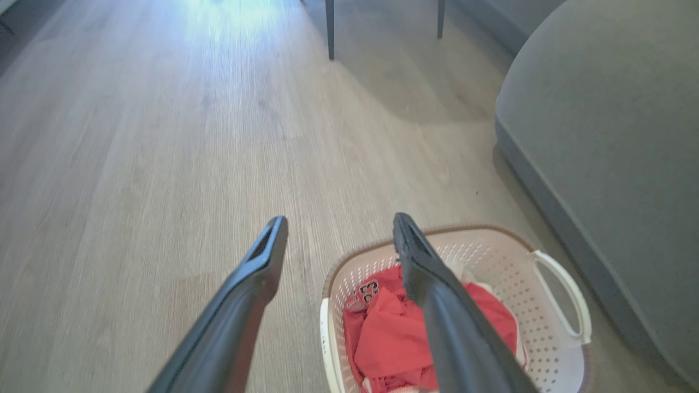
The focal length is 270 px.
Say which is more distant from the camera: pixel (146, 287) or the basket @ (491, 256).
Pixel (146, 287)
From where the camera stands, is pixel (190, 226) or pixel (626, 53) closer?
Pixel (626, 53)
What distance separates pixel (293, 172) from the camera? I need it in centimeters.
64.7 centimetres
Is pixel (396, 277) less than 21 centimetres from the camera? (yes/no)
No
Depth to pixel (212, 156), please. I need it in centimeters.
69.2 centimetres
